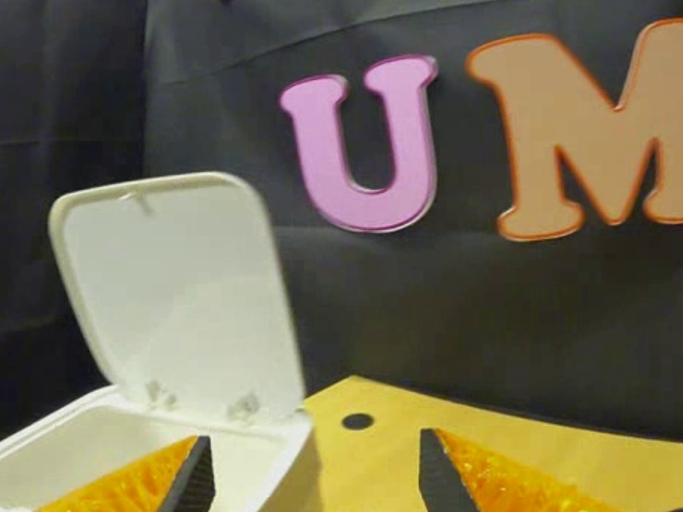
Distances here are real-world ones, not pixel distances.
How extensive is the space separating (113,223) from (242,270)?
0.339 ft

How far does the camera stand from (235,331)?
297 mm

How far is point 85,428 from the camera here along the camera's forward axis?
30.9 centimetres

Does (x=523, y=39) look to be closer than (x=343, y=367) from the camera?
Yes

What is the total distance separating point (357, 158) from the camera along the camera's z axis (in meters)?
0.841

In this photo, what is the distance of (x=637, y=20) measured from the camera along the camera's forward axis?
0.529 m

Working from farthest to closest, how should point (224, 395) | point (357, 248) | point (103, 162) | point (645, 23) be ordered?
point (103, 162) > point (357, 248) > point (645, 23) > point (224, 395)

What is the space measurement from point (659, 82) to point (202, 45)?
992 mm

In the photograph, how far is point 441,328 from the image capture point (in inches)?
31.44

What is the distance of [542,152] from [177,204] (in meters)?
0.558

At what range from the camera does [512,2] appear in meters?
0.635

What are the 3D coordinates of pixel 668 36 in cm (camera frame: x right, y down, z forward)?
(46.5, -34.9, 50.7)

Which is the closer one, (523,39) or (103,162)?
(523,39)

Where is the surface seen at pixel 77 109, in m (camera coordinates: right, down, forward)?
(-0.690, -0.453, 1.111)

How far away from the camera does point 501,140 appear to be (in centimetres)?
69.2

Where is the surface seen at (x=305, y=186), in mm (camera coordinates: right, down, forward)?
(-68, -153, 927)

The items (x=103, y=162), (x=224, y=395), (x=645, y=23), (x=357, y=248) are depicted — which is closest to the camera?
(x=224, y=395)

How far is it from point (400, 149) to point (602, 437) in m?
0.622

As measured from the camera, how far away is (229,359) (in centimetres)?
30.4

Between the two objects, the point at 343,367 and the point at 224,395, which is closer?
the point at 224,395

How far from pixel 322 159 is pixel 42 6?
980 millimetres

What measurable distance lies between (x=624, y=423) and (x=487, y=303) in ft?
1.047

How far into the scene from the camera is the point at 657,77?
53.4 cm
